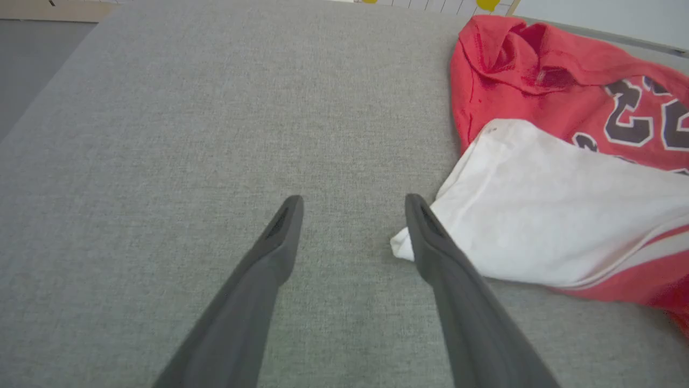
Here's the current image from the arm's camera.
Q: Find which of the point at (632, 248) and the point at (466, 284) lies farther from the camera.
A: The point at (632, 248).
Q: Tell me how far into the scene the point at (139, 21) sits, measured from the camera.
A: 24.2 centimetres.
Q: Could you estimate how far the point at (374, 341) is from the camera?
A: 12.6 centimetres.
Q: The point at (616, 61) — depth?
A: 21.3 centimetres.
Q: Camera distance of the point at (564, 226)?
A: 13.8 centimetres.
Q: Work out how far the point at (374, 341) is from the point at (564, 226).
A: 11.8 centimetres.
Q: I'm checking: the point at (363, 131) further than 40 centimetres from the camera? Yes or no?
A: No.
